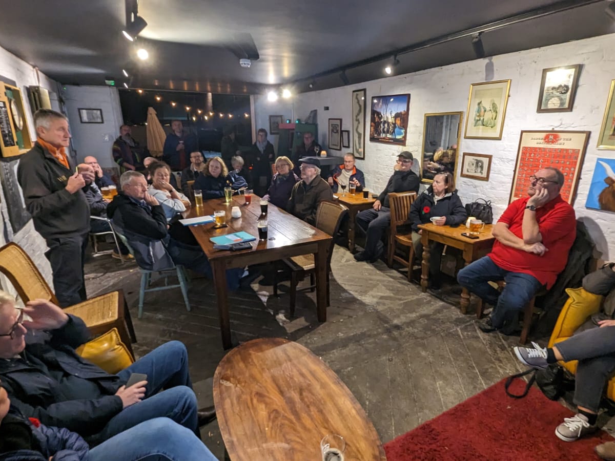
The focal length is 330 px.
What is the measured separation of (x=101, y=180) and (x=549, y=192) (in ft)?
18.7

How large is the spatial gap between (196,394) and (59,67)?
510 cm

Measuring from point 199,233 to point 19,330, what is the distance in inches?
63.1

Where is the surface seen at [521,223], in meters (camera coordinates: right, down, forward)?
(1.84, -0.06, 2.76)

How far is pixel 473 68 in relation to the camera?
3642 millimetres

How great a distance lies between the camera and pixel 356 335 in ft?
9.14

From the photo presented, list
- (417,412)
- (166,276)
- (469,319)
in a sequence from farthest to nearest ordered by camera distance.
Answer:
(166,276)
(469,319)
(417,412)

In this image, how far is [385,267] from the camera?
416 cm

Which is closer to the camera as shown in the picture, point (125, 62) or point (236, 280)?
point (236, 280)

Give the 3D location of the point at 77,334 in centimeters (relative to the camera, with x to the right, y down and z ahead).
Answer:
(-117, 53, 177)

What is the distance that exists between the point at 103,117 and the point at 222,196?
4.13 metres

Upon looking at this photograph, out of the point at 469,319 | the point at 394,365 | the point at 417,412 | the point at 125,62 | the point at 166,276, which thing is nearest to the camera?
the point at 417,412

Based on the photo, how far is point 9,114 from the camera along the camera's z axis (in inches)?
129

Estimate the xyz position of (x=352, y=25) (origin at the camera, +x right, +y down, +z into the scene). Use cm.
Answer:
(40, -178, 288)

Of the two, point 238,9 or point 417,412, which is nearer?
point 417,412

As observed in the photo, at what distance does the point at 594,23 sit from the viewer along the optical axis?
7.91 ft

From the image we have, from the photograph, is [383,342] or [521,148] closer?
[383,342]

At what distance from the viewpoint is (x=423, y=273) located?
11.5ft

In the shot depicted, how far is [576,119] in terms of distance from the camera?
2806 mm

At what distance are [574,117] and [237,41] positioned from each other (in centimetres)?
325

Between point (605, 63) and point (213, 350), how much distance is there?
12.7ft

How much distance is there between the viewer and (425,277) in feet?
11.4

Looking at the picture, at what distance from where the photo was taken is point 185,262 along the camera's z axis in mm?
3234
